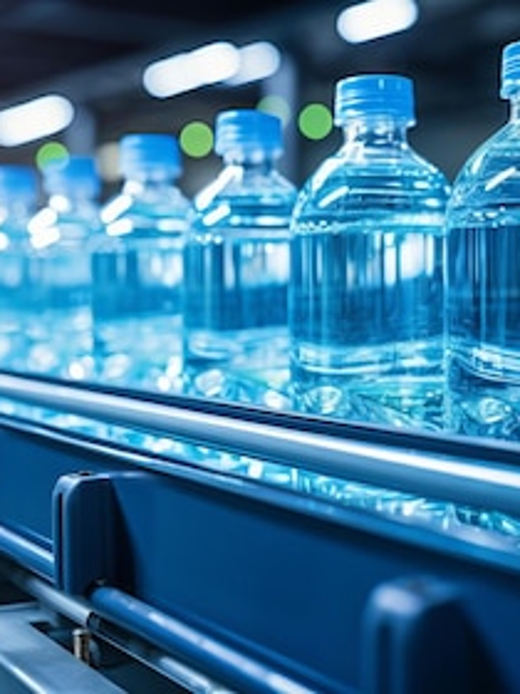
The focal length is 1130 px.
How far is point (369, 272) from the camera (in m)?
1.063
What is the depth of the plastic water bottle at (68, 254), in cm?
181.4
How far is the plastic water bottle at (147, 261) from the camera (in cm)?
155.1
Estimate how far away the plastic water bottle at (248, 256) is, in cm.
127.1
